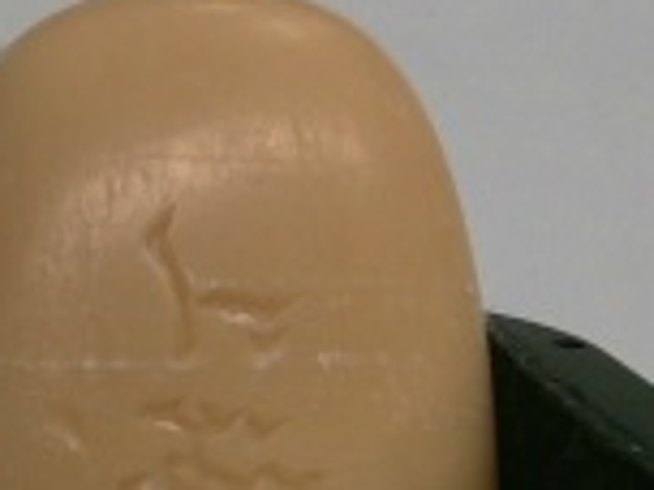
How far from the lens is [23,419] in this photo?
7.5 cm

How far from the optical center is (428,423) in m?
0.085

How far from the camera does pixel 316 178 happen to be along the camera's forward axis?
0.087 m

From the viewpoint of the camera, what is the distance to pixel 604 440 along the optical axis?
3.19 inches

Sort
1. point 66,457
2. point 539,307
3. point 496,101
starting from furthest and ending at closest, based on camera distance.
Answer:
point 496,101 → point 539,307 → point 66,457

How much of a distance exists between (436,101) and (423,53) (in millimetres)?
15

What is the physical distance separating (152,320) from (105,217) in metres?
0.010

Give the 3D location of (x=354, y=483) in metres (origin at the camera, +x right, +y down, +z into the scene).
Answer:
(0.002, 0.020, 0.080)

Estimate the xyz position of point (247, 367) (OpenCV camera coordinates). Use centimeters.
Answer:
(-0.7, 1.0, 8.0)

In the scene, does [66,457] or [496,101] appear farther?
[496,101]

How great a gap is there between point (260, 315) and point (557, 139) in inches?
6.19

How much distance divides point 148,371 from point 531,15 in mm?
193

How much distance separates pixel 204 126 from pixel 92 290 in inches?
0.72

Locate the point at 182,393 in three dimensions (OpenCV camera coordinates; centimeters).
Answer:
(-1.2, 1.2, 7.8)

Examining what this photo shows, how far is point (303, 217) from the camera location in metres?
0.085

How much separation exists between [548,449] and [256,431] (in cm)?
2.7

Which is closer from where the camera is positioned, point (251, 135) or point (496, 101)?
point (251, 135)

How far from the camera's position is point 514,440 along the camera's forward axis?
0.093m

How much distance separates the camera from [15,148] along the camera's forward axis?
0.273 feet

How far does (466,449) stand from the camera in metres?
0.087

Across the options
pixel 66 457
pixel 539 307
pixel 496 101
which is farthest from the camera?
pixel 496 101

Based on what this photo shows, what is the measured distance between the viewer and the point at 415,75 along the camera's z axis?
0.228 metres

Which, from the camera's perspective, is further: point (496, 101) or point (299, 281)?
point (496, 101)
